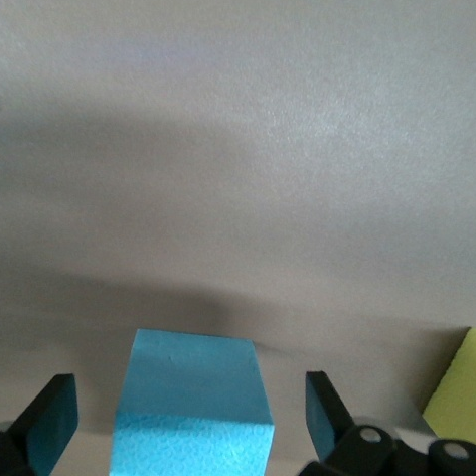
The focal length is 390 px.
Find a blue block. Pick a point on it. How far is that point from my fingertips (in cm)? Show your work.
Where the fingertips would meet: at (192, 377), depth ≈ 16.4 cm
Blue block: at (193, 415), depth ≈ 13.7 cm
Ahead = object depth - fingertip depth = 13.7 - 16.4 = -2.7 cm
Right of the fingertips ≈ 0.2 cm
Down from the fingertips ≈ 0.4 cm
Total distance = sqrt(ahead^2 + right^2 + down^2) = sqrt((-2.7)^2 + 0.2^2 + 0.4^2) = 2.7 cm
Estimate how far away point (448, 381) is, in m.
0.204
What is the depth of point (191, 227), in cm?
18.3
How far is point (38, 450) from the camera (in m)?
0.116
